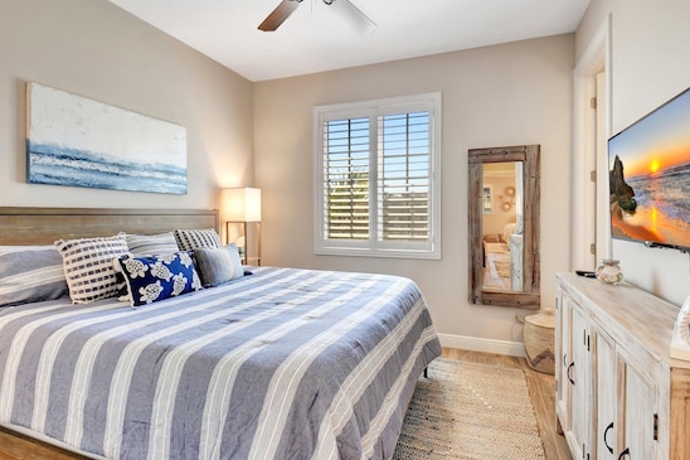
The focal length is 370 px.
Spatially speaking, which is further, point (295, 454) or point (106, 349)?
point (106, 349)

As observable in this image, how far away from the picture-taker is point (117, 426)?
4.57 ft

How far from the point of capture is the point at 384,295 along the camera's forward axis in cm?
230

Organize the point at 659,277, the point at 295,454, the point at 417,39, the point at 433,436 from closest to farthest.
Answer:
the point at 295,454 → the point at 659,277 → the point at 433,436 → the point at 417,39

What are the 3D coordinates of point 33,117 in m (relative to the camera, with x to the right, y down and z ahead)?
(-1.88, -0.67, 2.28)

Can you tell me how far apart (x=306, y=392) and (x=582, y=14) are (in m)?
3.42

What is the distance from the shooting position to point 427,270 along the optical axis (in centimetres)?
368

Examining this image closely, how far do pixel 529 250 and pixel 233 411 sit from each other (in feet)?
9.70

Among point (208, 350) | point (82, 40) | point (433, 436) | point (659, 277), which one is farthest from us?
point (82, 40)

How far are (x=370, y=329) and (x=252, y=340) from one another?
0.56m

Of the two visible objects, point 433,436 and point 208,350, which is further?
point 433,436

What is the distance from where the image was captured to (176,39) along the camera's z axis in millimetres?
3326

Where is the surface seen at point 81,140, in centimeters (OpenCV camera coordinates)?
(-177, -60, 253)

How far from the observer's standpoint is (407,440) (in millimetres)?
2099

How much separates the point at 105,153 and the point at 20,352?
154 cm

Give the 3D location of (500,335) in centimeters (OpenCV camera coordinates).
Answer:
(145, 98, 345)

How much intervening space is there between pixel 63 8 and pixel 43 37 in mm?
268

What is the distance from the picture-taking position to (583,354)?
5.35 ft

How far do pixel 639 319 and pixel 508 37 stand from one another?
2.89 m

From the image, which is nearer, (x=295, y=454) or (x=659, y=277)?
(x=295, y=454)

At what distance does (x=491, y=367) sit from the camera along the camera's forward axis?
3.12 m

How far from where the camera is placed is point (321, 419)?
46.2 inches

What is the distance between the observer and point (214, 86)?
380 centimetres
